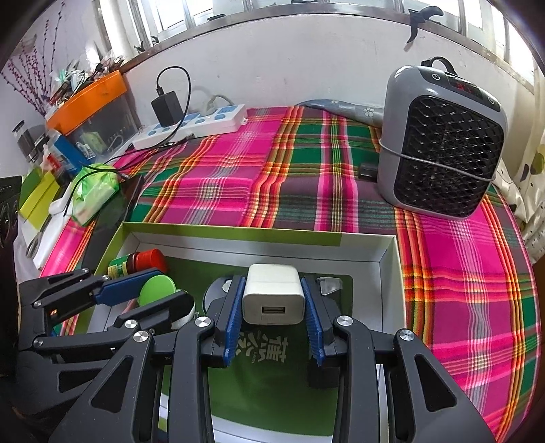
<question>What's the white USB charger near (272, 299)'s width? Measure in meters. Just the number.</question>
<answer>0.030</answer>
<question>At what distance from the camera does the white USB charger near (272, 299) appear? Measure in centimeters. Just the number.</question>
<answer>10.1</answer>
